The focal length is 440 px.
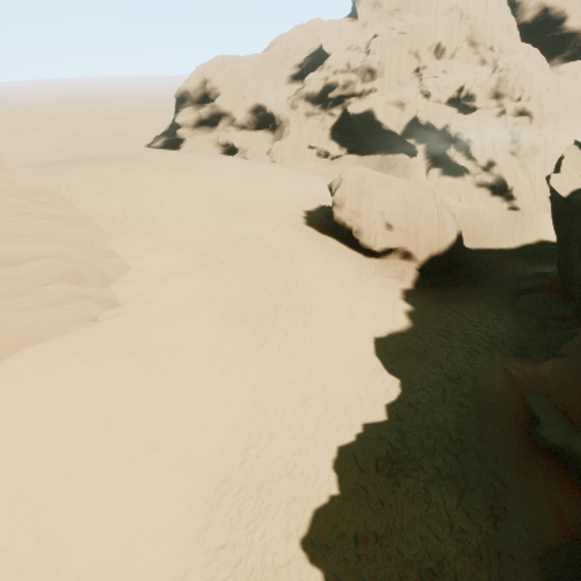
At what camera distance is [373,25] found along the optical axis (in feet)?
223

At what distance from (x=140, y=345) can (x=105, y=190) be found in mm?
18046

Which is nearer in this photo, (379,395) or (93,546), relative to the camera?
(93,546)

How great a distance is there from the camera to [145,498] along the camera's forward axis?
12.3 metres

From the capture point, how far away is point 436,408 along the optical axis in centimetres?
1662

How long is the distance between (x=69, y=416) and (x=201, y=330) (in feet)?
22.5

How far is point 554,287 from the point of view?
2404 cm

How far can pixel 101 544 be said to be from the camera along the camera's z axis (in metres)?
10.9

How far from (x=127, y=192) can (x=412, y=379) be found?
22.6m

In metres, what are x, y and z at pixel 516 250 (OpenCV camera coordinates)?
(17.85, -3.18, 32.69)

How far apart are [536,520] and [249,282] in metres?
15.2

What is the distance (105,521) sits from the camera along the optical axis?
11.3 m

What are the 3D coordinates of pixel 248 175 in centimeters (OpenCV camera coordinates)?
(-376, -1076, 4041)

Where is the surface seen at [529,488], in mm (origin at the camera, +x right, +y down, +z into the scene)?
(7304, 5981, 13060)

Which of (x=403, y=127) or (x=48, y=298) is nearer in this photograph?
(x=48, y=298)

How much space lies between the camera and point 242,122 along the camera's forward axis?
73077 mm

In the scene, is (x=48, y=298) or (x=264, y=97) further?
(x=264, y=97)

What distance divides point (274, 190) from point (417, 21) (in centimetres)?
4343

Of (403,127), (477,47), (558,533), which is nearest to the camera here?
(558,533)

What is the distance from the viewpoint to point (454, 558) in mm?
11627

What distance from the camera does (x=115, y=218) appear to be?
26.4m

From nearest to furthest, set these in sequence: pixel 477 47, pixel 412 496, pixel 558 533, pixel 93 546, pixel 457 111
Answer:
pixel 93 546, pixel 558 533, pixel 412 496, pixel 457 111, pixel 477 47

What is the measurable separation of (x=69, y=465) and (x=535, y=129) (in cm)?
4571
